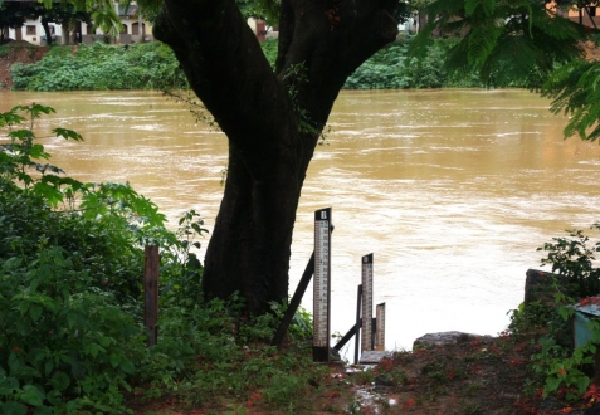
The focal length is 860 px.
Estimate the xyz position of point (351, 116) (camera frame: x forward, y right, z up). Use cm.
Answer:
(2773, 166, 293)

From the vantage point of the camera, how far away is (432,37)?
3890 mm

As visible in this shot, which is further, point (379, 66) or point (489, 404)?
point (379, 66)

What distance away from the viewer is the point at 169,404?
440 centimetres

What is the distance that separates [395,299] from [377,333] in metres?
1.59

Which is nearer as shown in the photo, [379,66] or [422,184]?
[422,184]

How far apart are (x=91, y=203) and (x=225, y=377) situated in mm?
3277

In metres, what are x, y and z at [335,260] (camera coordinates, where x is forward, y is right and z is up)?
(10.43, 0.42, -0.64)

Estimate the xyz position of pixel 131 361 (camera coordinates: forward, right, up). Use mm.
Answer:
(4422, -867, -793)

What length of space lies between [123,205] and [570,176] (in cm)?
1094

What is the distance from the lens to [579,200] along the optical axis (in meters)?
14.0

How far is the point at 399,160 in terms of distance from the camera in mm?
18249

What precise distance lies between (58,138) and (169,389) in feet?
62.3

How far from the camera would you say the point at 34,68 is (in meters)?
46.0

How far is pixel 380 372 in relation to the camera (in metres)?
5.18

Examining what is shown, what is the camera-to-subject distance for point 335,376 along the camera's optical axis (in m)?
5.21

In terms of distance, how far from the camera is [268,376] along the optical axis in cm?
487

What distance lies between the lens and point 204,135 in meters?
22.5

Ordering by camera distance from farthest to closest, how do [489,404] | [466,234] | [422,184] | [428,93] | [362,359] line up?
[428,93], [422,184], [466,234], [362,359], [489,404]

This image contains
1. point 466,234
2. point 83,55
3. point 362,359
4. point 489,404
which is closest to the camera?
point 489,404

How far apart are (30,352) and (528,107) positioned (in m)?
27.3

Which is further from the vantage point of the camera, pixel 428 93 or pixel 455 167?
pixel 428 93

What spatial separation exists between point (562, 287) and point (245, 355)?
7.16 feet
